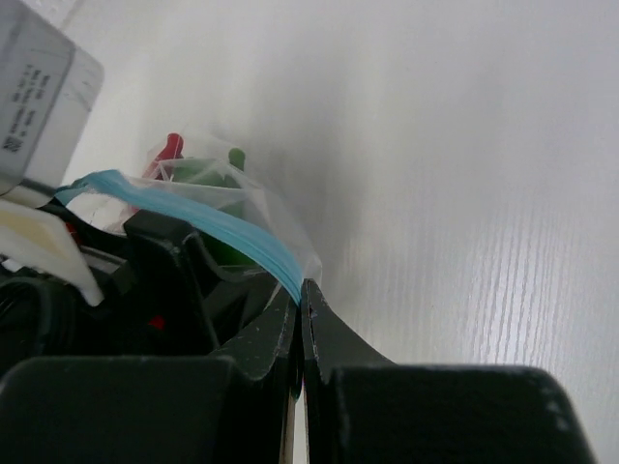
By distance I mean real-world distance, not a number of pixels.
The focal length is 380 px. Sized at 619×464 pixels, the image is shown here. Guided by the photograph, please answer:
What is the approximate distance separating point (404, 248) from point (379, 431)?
219 millimetres

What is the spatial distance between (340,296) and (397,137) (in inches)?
4.34

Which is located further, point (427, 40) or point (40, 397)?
point (427, 40)

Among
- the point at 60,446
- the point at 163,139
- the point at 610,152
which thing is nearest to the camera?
the point at 60,446

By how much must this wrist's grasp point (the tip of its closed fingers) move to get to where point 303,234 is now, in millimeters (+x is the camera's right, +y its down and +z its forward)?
(0, -21, 109)

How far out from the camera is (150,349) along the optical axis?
0.454 feet

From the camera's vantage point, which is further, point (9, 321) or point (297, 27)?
point (297, 27)

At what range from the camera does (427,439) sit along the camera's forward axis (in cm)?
3.0

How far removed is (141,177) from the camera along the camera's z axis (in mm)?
290

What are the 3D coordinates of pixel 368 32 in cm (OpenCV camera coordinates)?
(4.0, -13.6, 25.3)

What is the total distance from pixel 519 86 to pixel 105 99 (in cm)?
30.5

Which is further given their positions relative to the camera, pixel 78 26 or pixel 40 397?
pixel 78 26

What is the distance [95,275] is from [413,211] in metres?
0.183

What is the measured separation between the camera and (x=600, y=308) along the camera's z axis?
21.3 centimetres

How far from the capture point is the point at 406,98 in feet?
0.803

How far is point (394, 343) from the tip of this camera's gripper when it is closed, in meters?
0.120

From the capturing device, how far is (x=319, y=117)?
0.260 metres

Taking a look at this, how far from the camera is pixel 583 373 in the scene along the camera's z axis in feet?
0.703

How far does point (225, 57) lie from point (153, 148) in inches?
3.50

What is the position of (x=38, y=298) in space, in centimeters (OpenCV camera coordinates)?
(-8.5, 2.0, 11.8)

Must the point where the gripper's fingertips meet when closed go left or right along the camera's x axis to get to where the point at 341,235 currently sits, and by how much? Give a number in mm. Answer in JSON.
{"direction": "right", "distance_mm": 25}

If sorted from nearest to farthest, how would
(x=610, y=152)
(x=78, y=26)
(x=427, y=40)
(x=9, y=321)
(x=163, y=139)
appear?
(x=9, y=321) < (x=610, y=152) < (x=427, y=40) < (x=163, y=139) < (x=78, y=26)

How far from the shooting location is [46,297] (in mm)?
117

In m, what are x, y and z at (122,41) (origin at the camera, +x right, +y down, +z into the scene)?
(-0.152, -0.158, 0.305)

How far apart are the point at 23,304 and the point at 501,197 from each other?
239 mm

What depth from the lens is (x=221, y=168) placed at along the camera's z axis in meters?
0.274

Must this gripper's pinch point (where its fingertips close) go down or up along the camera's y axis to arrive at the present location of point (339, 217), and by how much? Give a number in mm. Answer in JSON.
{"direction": "up", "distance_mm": 32}
